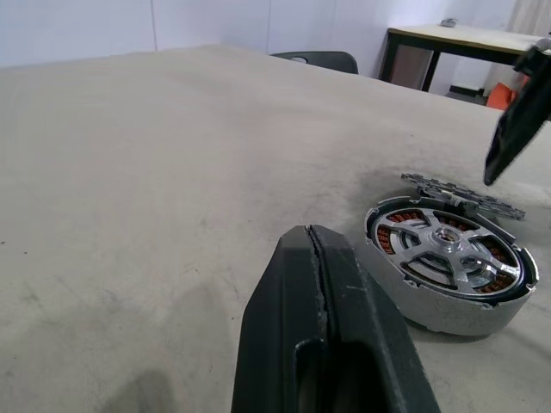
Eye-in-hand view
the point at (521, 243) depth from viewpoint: 23 centimeters
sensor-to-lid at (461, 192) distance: 23 centimeters
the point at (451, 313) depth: 15 centimeters
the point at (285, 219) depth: 23 centimeters
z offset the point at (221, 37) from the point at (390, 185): 55 centimeters
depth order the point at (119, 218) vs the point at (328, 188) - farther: The point at (328, 188)
